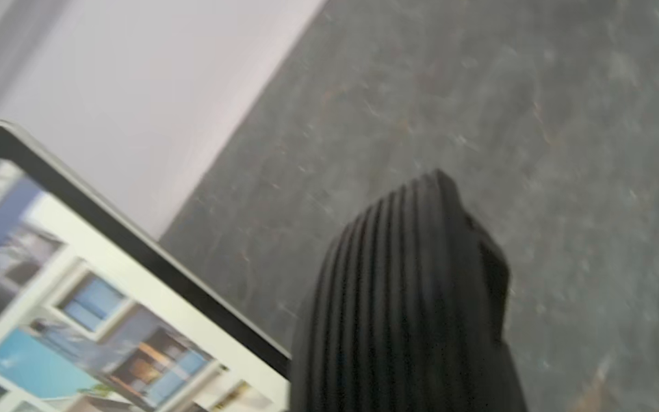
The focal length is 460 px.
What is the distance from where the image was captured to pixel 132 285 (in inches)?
8.61

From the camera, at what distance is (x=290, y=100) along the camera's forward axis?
0.442 metres

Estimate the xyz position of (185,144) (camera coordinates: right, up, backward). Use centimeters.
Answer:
(-15.0, 6.1, -53.2)

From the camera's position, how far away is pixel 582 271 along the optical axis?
0.200 metres

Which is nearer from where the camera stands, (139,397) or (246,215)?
(139,397)

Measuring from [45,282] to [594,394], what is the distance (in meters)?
0.242

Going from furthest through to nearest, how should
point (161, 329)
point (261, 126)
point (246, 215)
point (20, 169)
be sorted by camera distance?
point (261, 126) > point (246, 215) > point (161, 329) > point (20, 169)

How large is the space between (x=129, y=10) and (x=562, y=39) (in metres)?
0.385

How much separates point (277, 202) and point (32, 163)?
20.7 cm

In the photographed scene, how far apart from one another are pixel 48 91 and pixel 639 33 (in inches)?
18.72

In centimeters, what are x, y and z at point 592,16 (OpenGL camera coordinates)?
(15.3, 10.3, -25.1)

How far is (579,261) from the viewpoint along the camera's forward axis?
0.663 ft

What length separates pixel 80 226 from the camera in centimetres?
21.0

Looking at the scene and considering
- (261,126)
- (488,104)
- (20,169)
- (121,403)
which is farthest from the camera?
(261,126)

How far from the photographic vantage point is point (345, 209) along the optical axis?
33.1 centimetres

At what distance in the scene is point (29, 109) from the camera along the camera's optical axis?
46.4cm

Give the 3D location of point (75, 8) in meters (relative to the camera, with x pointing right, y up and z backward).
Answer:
(-0.216, 0.161, -0.446)

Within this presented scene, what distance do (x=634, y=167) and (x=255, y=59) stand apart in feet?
1.353

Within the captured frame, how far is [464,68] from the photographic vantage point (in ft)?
0.999

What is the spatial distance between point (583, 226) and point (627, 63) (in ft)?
0.288

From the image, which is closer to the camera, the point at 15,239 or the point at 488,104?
the point at 15,239

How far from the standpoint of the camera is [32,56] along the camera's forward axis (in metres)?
0.448
